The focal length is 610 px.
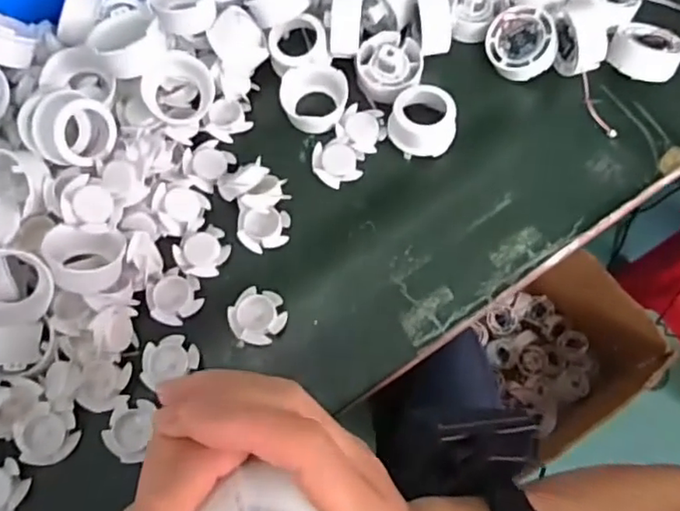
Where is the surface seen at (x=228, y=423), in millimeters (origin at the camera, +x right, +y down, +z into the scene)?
(-37, 56, 202)

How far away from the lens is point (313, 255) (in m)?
0.470

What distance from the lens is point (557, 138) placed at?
0.539 metres

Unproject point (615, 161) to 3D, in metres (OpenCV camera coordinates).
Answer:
(0.218, -0.074, 0.480)

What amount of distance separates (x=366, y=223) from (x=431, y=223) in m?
0.088

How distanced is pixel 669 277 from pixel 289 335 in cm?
81.7

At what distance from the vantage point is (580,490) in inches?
12.87

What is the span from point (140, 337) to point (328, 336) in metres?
0.139

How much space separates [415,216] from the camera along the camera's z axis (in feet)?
1.691

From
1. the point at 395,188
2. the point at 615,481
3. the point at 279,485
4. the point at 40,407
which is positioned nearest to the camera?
the point at 279,485

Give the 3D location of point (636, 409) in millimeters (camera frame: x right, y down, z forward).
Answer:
(565, 292, 1153)

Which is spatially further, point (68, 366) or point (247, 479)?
point (68, 366)

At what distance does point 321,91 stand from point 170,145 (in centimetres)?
13.4

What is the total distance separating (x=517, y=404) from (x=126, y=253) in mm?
832

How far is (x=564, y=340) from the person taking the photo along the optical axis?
111.3cm

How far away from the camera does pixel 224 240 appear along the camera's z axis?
0.468 m

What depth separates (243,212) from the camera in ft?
1.535

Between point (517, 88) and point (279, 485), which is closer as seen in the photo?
point (279, 485)

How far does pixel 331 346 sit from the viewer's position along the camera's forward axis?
441 mm

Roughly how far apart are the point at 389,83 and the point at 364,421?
27.0cm

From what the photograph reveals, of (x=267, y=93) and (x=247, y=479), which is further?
(x=267, y=93)

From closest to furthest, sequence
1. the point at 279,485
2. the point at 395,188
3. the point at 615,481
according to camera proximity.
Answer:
the point at 279,485
the point at 615,481
the point at 395,188

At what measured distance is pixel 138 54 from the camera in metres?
0.445
